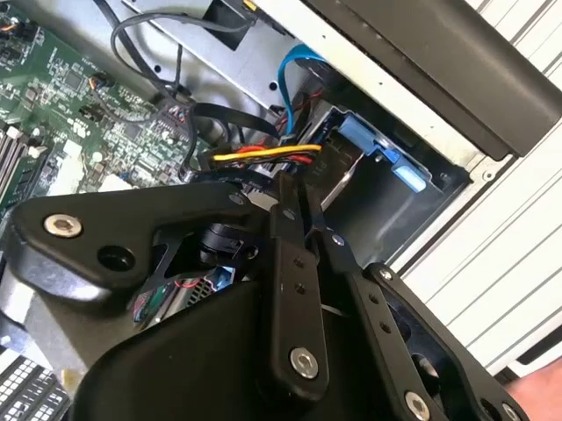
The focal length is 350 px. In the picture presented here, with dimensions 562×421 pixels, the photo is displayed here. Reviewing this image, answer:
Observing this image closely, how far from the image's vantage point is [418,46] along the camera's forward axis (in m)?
0.130

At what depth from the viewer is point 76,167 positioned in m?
0.309

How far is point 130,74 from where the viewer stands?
0.949 feet

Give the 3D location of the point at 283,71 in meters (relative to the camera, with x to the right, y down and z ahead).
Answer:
(0.001, -0.070, 0.174)

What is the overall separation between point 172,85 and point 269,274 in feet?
0.783

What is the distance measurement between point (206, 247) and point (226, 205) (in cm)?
1.4

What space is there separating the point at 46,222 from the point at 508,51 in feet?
0.545

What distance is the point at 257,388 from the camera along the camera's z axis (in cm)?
6.3

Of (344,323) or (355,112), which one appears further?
(355,112)

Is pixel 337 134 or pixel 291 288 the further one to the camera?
pixel 337 134

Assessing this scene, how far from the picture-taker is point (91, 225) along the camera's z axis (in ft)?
0.244

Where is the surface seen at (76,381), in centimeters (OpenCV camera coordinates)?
(-3.6, 3.1, 6.2)

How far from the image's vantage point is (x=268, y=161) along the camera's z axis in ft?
0.514

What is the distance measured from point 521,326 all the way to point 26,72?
21.35 inches

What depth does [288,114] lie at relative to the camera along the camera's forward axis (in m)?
0.213

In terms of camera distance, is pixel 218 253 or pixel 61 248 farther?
pixel 218 253

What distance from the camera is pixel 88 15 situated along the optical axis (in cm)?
27.6
